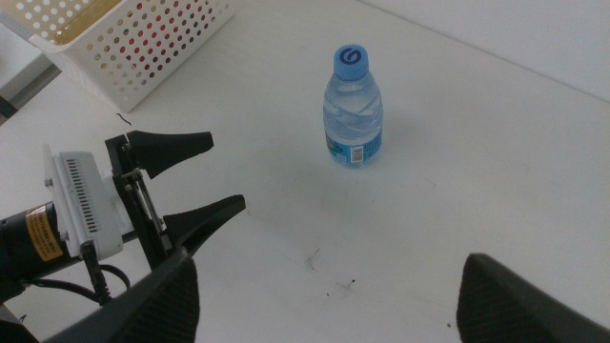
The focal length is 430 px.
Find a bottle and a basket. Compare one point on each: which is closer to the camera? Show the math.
Bottle: pixel (353, 95), depth ~ 41.6 cm
Basket: pixel (128, 50), depth ~ 54.3 cm
Compare the depths: 41.6 < 54.3
Answer: bottle
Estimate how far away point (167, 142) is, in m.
0.389
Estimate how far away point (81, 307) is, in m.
0.480
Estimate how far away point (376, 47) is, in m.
0.625
